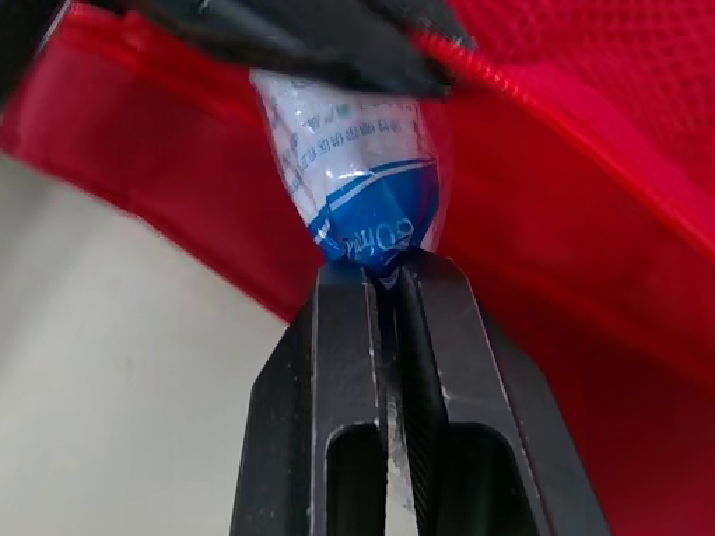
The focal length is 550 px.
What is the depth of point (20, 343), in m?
0.162
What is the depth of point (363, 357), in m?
0.065
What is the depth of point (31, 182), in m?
0.177
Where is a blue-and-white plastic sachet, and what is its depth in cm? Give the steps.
Location: (354, 153)
Opposite edges: (335, 89), (390, 265)
Span in pixels = √((390 − 335)² + (265 − 89)²) = 184 px
True span ≈ 2.9 cm
Depth = focal length × true span ÷ span in pixels = 550 × 2.9 ÷ 184 = 8.7 cm
